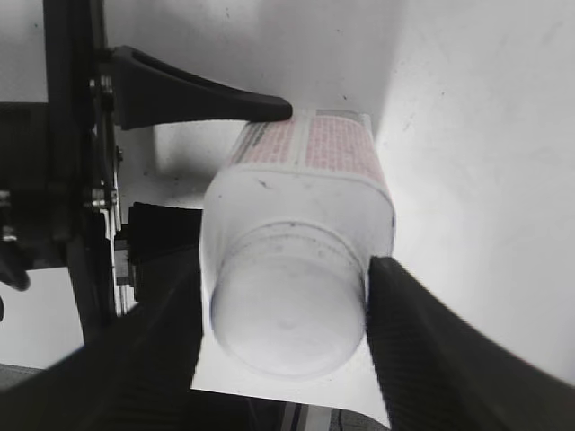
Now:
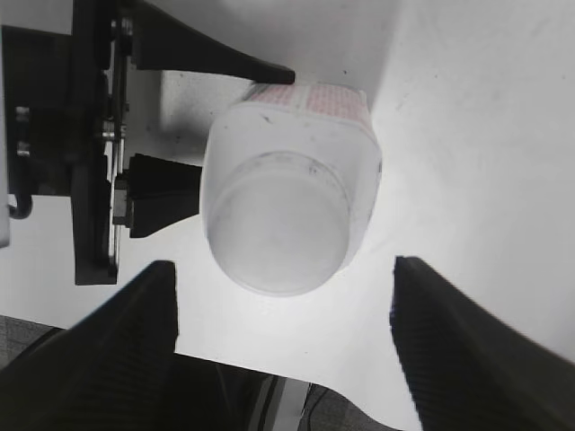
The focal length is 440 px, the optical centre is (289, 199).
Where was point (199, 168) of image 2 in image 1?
[202, 211]
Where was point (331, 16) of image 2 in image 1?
[325, 40]
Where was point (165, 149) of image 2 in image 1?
[165, 191]
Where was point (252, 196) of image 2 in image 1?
[254, 284]
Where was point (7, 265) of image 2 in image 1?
[20, 318]
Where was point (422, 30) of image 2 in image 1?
[424, 45]
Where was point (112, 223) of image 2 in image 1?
[116, 283]
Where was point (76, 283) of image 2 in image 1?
hidden
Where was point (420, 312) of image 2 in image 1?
on the gripper
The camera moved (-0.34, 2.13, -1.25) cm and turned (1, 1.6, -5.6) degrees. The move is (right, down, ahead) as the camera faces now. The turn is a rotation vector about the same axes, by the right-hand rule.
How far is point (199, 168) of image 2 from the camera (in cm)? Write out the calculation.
In image 1: (202, 211)
Lens distortion: small
With the camera's turn undone = (202, 211) rotated by (-1, -1.6, 5.6) degrees = (188, 210)
Parallax in y = 210 - 168 = 42 px
Pixels from centre = 210 - 199 = 11 px
Depth = (focal length * move down - pixels from centre * move ahead) / parallax = (440 * 2.13 - 11 * (-1.25)) / 42 = (937.2 - (-13.75)) / 42 = 950.95 / 42 = 22.6 cm
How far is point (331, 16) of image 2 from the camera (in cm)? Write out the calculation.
In image 1: (325, 40)
Lens distortion: small
With the camera's turn undone = (325, 40) rotated by (-1, -1.6, 5.6) degrees = (327, 53)
Parallax in y = 53 - 16 = 37 px
Pixels from centre = 53 - 199 = -146 px
Depth = (focal length * move down - pixels from centre * move ahead) / parallax = (440 * 2.13 - (-146) * (-1.25)) / 37 = (937.2 - 182.5) / 37 = 754.7 / 37 = 20.4 cm
